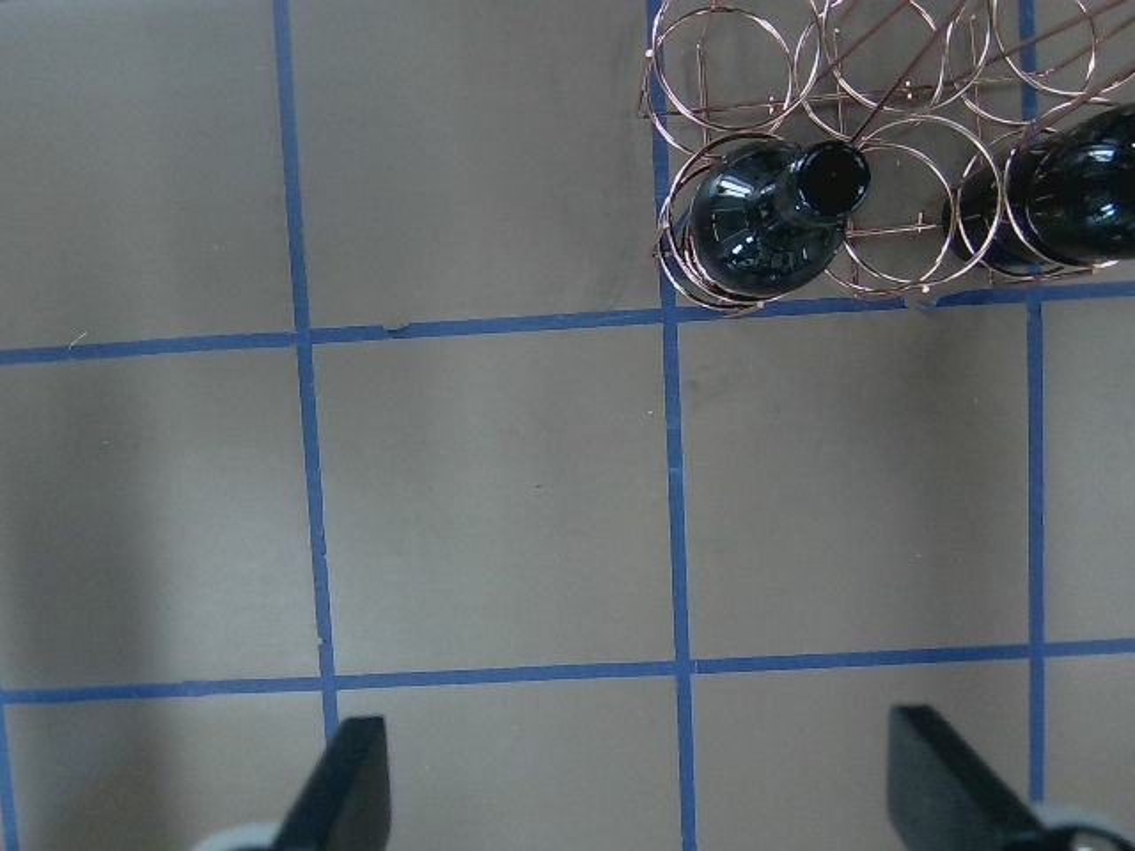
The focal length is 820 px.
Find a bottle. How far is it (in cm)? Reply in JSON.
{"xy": [821, 181], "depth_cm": 28.6}
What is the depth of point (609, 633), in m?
0.560
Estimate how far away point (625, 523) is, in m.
0.554
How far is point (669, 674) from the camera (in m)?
0.561
